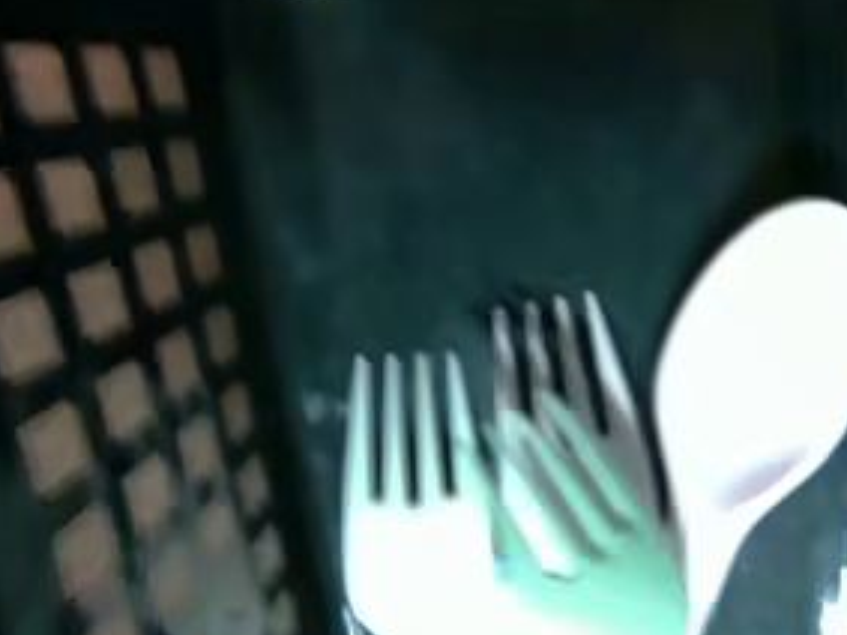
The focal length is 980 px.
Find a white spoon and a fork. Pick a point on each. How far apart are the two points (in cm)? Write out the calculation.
White spoon: pixel (764, 369), depth ~ 16.2 cm
Fork: pixel (417, 558), depth ~ 16.8 cm
Offset across the image ~ 6.7 cm
Depth offset = 16.8 - 16.2 = 0.6 cm
Distance = sqrt(offset across the image**2 + depth offset**2) = sqrt(6.7**2 + 0.6**2) = 6.7 cm
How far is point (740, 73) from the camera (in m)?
0.153
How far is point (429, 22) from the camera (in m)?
0.151
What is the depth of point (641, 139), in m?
0.156
